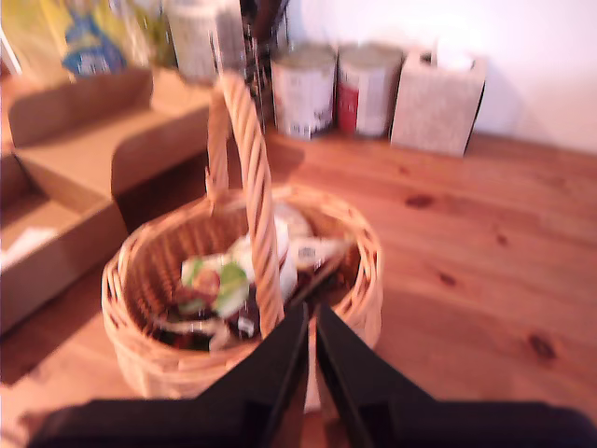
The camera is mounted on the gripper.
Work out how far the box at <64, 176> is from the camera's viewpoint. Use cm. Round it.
Approximately 51 centimeters.
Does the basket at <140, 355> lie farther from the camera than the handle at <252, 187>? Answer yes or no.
yes
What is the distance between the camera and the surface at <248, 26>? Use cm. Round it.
About 67 centimeters.
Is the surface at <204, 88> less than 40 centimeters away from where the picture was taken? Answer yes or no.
no
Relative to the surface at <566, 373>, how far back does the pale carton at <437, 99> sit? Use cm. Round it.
Roughly 21 centimeters farther from the camera.
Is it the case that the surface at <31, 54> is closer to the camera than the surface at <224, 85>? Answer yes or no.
no
